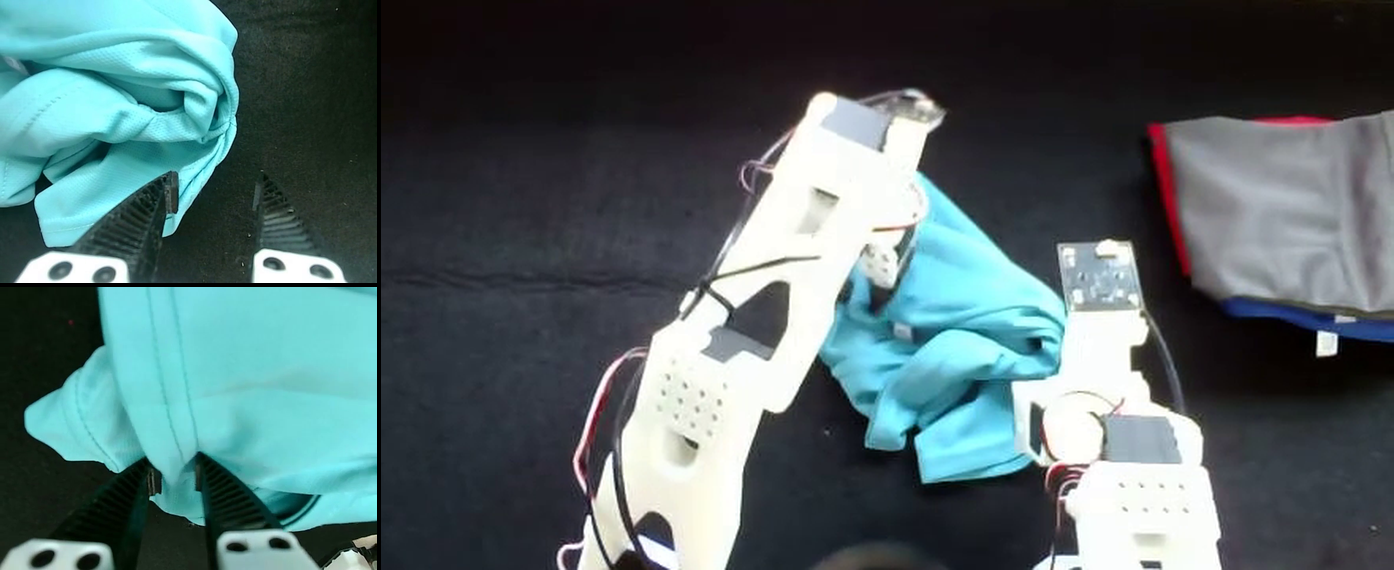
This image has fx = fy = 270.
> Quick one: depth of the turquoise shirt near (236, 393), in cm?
The turquoise shirt near (236, 393) sits about 11.4 cm away.
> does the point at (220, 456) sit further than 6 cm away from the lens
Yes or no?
yes
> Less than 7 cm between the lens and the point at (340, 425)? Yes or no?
no
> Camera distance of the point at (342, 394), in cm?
It's 11.8 cm away.
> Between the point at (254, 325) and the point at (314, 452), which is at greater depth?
the point at (314, 452)
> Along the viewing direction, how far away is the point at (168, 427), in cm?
Around 11.6 cm.
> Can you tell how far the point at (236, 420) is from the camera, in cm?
Looks like 12.0 cm.
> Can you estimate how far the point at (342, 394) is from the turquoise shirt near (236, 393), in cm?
4.8 cm or so.
